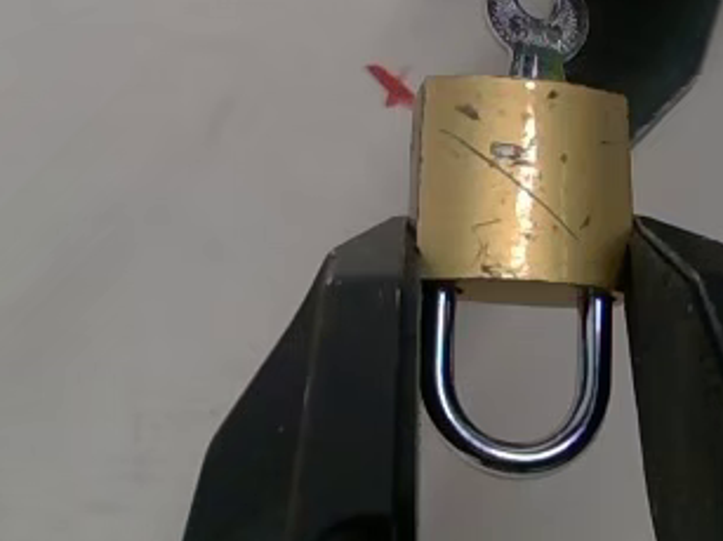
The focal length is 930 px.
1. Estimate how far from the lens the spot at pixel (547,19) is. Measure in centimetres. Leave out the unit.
10.1
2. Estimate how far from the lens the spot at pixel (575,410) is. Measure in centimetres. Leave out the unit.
9.1
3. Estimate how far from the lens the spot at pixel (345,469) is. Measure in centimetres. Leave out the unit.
6.5
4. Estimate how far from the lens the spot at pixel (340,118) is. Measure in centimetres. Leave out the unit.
19.8
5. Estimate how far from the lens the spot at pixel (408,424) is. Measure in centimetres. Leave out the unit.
6.9
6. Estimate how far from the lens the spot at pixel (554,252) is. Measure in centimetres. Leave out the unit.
9.2
